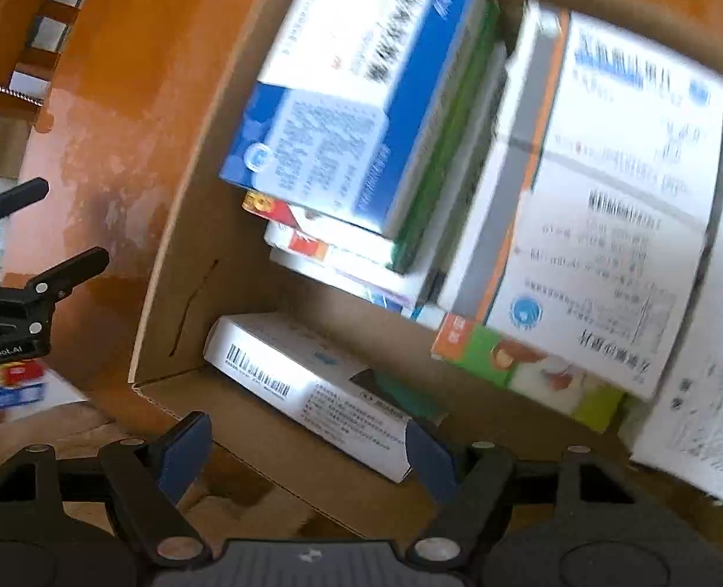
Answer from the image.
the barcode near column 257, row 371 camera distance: 19 cm
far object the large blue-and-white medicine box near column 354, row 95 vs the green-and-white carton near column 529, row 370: The green-and-white carton
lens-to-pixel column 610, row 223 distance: 11 cm
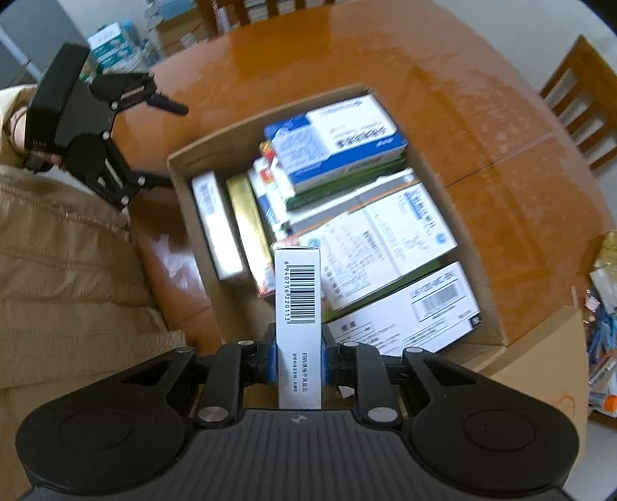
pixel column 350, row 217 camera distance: 21 cm
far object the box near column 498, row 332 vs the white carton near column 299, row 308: The box
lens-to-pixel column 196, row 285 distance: 29 cm
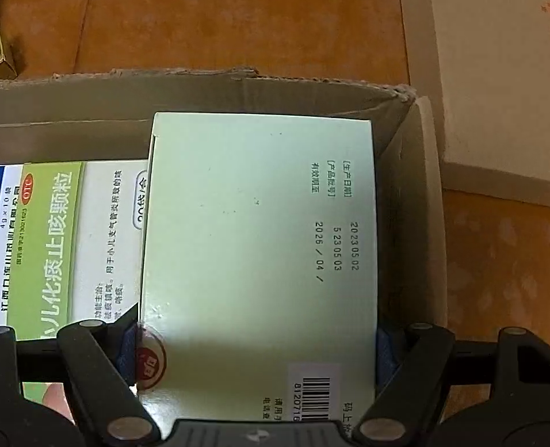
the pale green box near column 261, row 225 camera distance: 12 cm
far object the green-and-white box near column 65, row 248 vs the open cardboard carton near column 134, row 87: The green-and-white box
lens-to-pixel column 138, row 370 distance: 11 cm
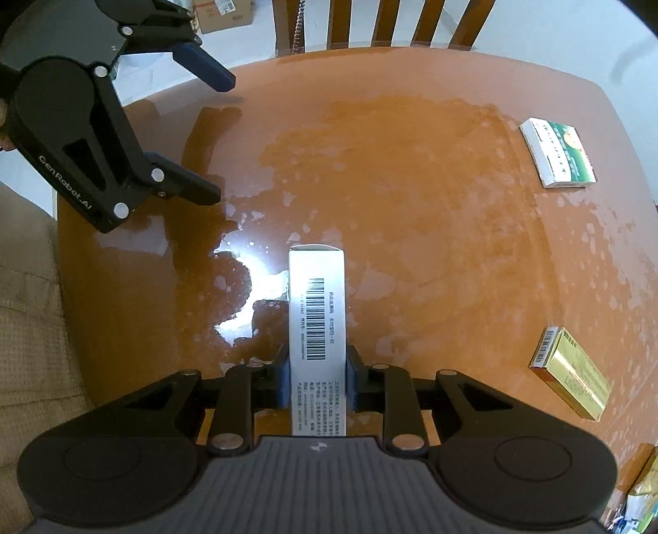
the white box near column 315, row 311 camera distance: 11 cm
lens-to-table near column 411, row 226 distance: 18 cm
